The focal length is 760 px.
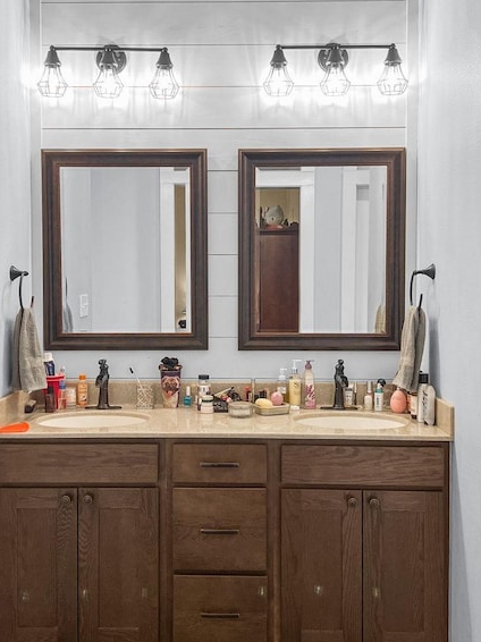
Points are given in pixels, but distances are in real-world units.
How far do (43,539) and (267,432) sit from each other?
2.80 feet

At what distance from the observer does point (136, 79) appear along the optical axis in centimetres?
312

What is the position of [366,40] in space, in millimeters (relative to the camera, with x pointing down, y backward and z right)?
(-1133, -3137, 510)

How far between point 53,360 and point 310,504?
123 cm

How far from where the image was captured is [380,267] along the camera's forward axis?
3.12 meters

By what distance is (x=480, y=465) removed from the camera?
224 cm

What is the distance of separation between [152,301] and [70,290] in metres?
0.34

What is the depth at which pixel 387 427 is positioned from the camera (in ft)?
9.42

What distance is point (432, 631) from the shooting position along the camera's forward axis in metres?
2.58

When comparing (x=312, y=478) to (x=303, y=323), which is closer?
(x=312, y=478)

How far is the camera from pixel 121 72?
3.10 meters

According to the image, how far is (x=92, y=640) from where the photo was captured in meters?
2.59

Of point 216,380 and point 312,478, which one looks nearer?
point 312,478

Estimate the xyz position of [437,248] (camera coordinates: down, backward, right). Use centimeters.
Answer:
(-26, -281, 72)

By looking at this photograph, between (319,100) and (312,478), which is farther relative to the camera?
(319,100)

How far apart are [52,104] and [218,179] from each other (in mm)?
741

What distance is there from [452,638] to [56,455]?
1464 millimetres

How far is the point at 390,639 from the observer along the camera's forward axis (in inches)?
102

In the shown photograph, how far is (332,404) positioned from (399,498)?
595 millimetres

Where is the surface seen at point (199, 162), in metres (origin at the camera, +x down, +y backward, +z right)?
(-0.64, -3.13, -0.17)

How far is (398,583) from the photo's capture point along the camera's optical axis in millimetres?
2587
